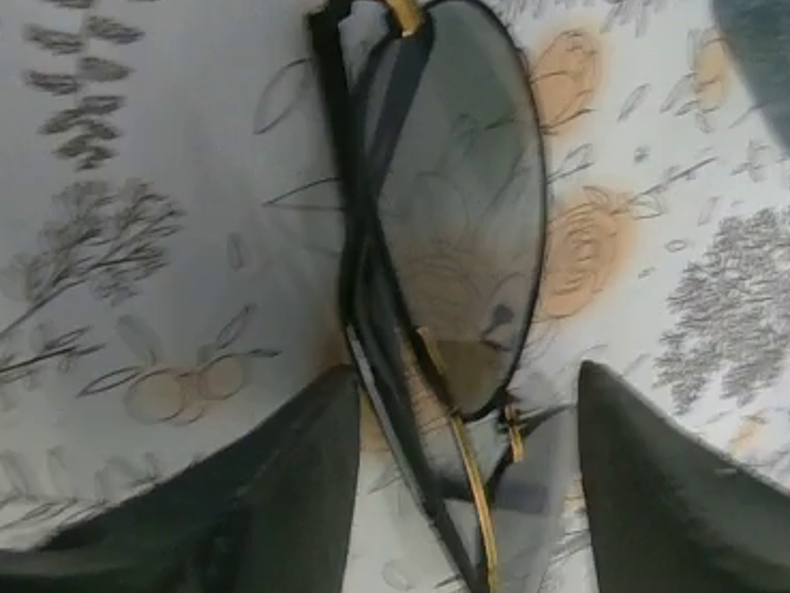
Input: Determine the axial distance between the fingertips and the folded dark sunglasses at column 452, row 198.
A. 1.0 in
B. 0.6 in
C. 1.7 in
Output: A. 1.0 in
